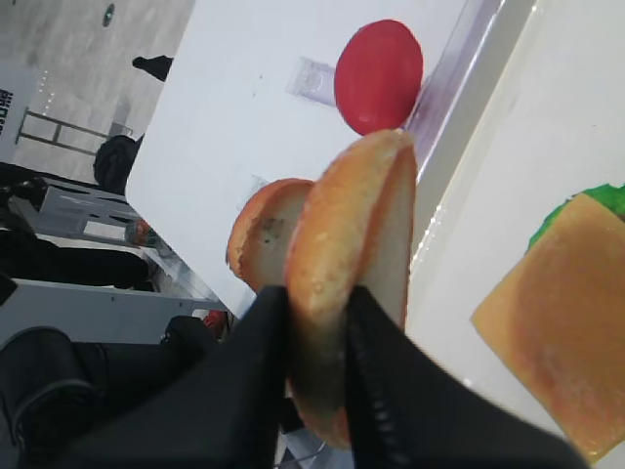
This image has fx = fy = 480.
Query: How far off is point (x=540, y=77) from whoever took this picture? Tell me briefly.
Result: Seen from the camera, point (x=540, y=77) lies at a depth of 309 mm.
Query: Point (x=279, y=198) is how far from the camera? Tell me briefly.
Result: From the lens, point (x=279, y=198) is about 331 mm away.
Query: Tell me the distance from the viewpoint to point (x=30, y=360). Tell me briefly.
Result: From where the picture was taken, point (x=30, y=360) is about 391 mm away.
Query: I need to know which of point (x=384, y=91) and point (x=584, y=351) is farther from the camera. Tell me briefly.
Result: Checking point (x=384, y=91) against point (x=584, y=351), the farther from the camera turns out to be point (x=384, y=91).
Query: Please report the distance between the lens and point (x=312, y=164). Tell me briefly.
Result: From the lens, point (x=312, y=164) is about 440 mm away.
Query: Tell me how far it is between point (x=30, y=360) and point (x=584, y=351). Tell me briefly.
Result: The direct distance between point (x=30, y=360) and point (x=584, y=351) works out to 397 mm.
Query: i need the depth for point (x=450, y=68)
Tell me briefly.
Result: Point (x=450, y=68) sits 350 mm from the camera.
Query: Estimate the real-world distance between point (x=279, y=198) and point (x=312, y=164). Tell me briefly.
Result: A string stretched from point (x=279, y=198) to point (x=312, y=164) would measure 117 mm.
